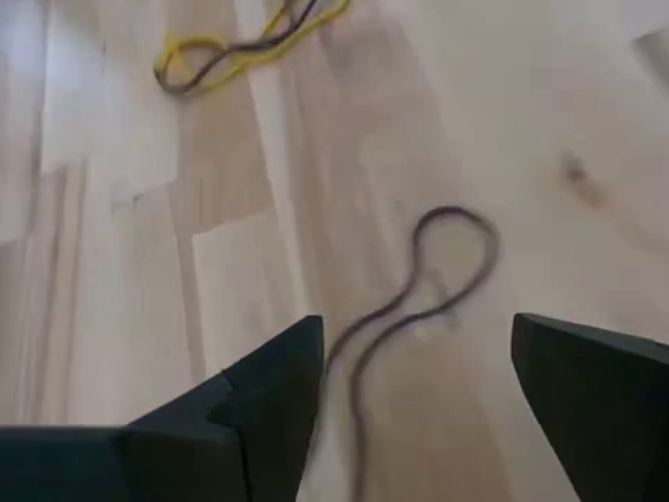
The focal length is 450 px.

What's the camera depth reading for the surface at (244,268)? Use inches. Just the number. 8.2
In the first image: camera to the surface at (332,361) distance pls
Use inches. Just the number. 7.0
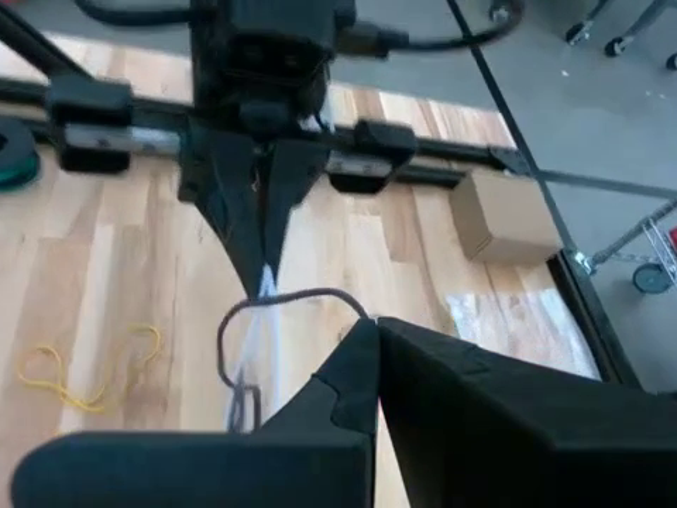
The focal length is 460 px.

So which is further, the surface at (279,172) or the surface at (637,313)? surface at (637,313)
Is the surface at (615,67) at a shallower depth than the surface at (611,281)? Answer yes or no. No
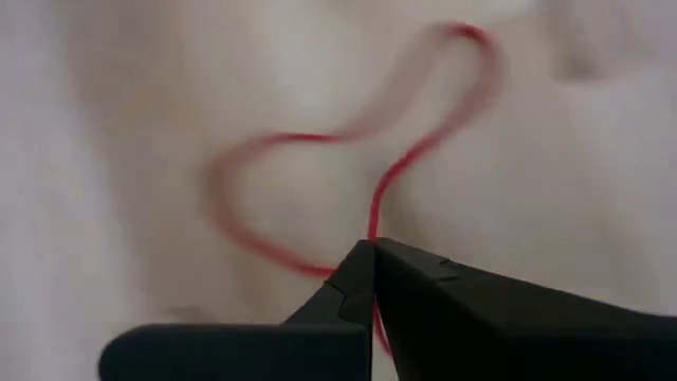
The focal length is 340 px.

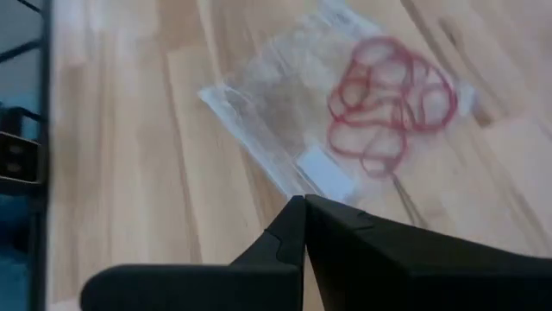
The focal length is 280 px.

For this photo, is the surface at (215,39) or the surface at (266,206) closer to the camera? surface at (266,206)
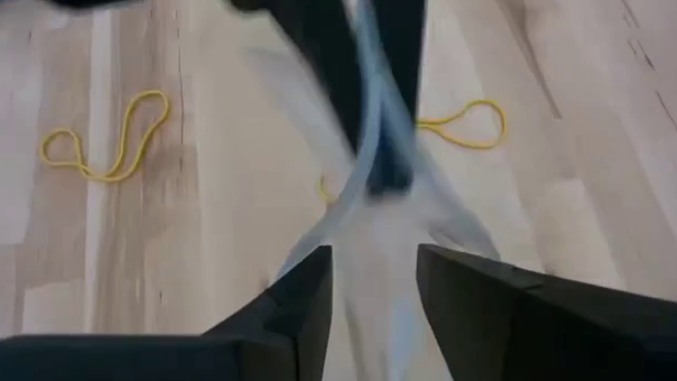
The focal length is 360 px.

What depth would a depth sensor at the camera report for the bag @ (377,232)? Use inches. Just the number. 9.8
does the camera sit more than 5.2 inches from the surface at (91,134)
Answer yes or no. Yes
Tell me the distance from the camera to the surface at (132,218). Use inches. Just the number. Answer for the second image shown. 17.9
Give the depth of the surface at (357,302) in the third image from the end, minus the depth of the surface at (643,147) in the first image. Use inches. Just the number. -4.2
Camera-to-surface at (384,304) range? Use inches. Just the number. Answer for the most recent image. 9.2
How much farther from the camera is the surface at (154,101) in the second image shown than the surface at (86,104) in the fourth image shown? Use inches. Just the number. 10.1
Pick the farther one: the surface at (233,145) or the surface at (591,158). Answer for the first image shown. surface at (233,145)
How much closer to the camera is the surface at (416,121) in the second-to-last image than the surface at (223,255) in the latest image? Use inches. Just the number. 1.7
